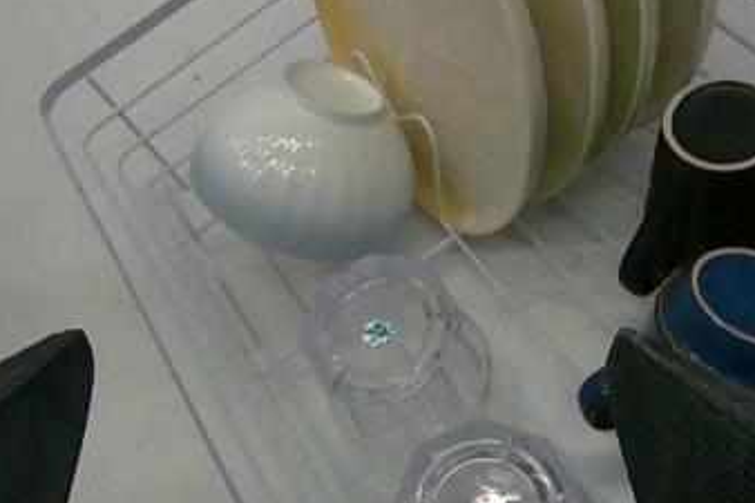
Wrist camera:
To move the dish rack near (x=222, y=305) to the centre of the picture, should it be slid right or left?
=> right
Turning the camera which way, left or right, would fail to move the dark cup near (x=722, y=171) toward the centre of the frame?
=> left
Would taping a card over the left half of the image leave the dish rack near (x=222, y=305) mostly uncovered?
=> no
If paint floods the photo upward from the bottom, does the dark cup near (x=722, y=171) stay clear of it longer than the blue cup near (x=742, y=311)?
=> yes
